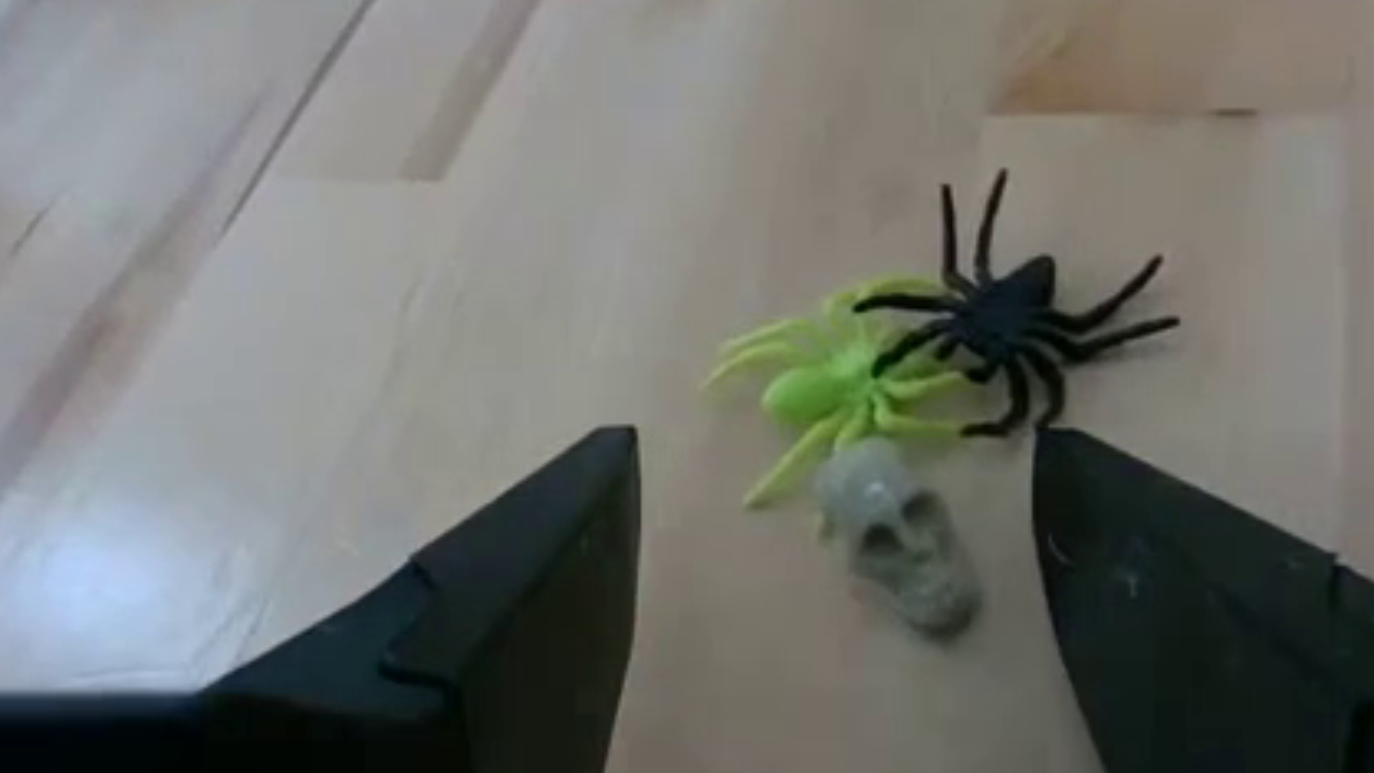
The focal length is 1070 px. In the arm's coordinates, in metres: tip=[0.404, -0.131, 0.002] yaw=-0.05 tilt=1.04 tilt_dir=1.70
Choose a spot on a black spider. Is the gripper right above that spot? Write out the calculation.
Black spider: at (1014, 314)
Where the gripper would land: (846, 486)
Error right in the picture ≈ 0.020 m
Error up in the picture ≈ 0.021 m
Picture right, in the arm's axes = (cos(yaw), sin(yaw)) = (cos(-0.05), sin(-0.05)) = (0.999, -0.050)
Picture up, in the arm's axes = (-sin(yaw), cos(yaw)) = (0.050, 0.999)
Move = error right × picture right + error up × picture up = 0.020 × (0.999, -0.050) + 0.021 × (0.050, 0.999) = (0.021, 0.020) m
Goal = tip + move = (0.404, -0.131) + (0.021, 0.020) = (0.425, -0.111) m
Length of the move = √(0.021² + 0.020²) = 0.029 m
Lined up (within 0.02 m)? 0.029 ≥ 0.02, so no
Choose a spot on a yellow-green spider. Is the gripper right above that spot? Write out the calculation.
Yellow-green spider: at (816, 386)
Where the gripper would land: (846, 486)
Error right in the picture ≈ -0.003 m
Error up in the picture ≈ 0.015 m
Picture right, in the arm's axes = (cos(yaw), sin(yaw)) = (cos(-0.05), sin(-0.05)) = (0.999, -0.050)
Picture up, in the arm's axes = (-sin(yaw), cos(yaw)) = (0.050, 0.999)
Move = error right × picture right + error up × picture up = -0.003 × (0.999, -0.050) + 0.015 × (0.050, 0.999) = (-0.002, 0.015) m
Goal = tip + move = (0.404, -0.131) + (-0.002, 0.015) = (0.402, -0.116) m
Length of the move = √((-0.002)² + 0.015²) = 0.015 m
Lined up (within 0.02 m)? 0.015 < 0.02, so yes
